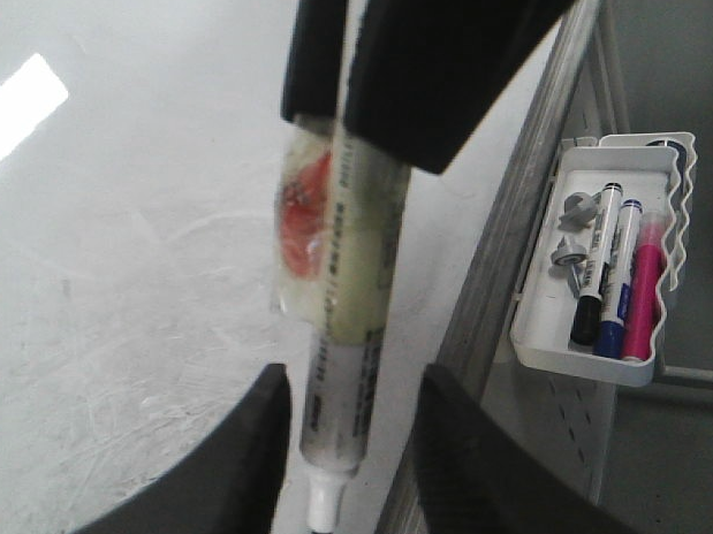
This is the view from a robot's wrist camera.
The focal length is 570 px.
Of the point at column 86, row 422 and the white tray at column 571, row 359, which lies nearer to the camera?
=> Depth-wise, of the point at column 86, row 422 and the white tray at column 571, row 359, the nearer is the point at column 86, row 422.
Which object lies further away from the lens, the point at column 568, row 515 or the point at column 372, row 373?
=> Between the point at column 568, row 515 and the point at column 372, row 373, the one lying at greater depth is the point at column 372, row 373.
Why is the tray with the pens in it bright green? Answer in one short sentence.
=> The tray isn't green; it's white.
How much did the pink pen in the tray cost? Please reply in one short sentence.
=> I can't tell the pink pen's price from the photo.
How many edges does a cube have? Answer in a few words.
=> Twelve edges
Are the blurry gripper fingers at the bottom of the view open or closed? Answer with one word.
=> Open
